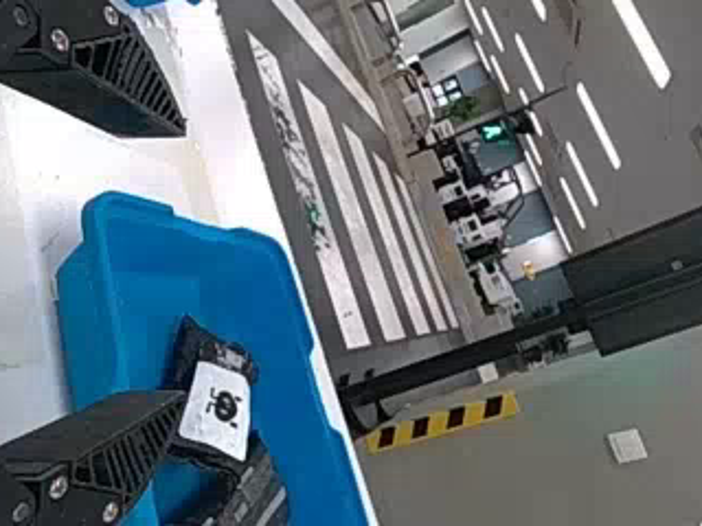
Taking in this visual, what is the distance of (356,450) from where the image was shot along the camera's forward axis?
7.728 ft

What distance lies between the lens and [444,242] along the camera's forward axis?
7.589 m

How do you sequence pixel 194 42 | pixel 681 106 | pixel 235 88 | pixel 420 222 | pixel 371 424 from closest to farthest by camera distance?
pixel 194 42, pixel 235 88, pixel 371 424, pixel 681 106, pixel 420 222

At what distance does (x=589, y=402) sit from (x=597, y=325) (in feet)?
2.539

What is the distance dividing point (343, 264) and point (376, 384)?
1.572 meters

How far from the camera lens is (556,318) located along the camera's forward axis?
150.6 centimetres

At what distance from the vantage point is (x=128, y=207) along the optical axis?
32.2 centimetres

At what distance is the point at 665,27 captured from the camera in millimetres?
3595

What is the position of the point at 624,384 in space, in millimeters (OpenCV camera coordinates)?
(1202, 537, 2072)

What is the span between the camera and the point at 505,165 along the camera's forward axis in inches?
304.55

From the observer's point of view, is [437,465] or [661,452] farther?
[437,465]

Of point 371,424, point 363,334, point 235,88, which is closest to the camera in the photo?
point 235,88

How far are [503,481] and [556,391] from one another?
0.489 metres

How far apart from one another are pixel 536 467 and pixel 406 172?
536.3 centimetres

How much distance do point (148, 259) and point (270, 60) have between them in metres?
3.440

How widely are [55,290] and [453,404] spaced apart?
232.8 cm

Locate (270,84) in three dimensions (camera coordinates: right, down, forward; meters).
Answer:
(-0.547, -1.225, 3.255)

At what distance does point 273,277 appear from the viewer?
487mm

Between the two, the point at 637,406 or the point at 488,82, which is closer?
the point at 637,406

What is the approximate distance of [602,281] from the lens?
153.0 cm

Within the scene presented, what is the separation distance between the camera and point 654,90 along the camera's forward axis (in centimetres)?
421.3

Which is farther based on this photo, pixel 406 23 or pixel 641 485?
pixel 406 23

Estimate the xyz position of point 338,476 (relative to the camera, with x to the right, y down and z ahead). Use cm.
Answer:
(-1.1, 19.9, 44.1)
